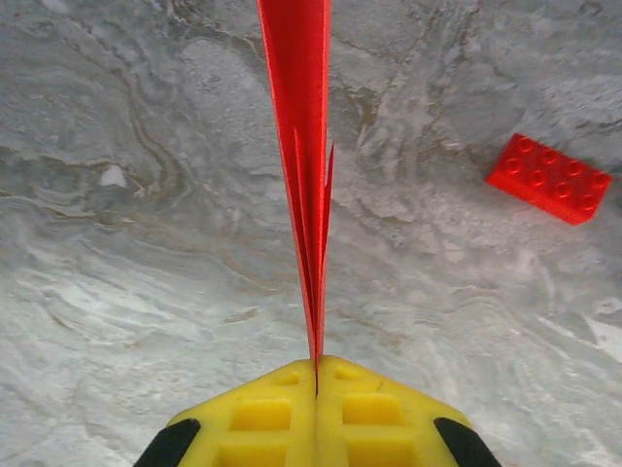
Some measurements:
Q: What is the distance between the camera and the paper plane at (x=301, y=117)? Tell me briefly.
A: Approximately 8.7 cm.
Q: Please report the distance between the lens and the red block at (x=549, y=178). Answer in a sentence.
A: The red block at (x=549, y=178) sits about 23.4 cm away.
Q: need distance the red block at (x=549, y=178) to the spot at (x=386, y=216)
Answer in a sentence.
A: They're about 10.3 cm apart.
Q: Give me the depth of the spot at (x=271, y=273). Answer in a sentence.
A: It's roughly 26.4 cm from the lens.
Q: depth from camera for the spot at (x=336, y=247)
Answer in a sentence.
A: It's about 26.3 cm away.
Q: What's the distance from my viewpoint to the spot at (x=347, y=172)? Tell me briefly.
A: Approximately 27.2 cm.
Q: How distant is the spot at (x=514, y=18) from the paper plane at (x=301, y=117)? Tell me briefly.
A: 28.0 cm or so.
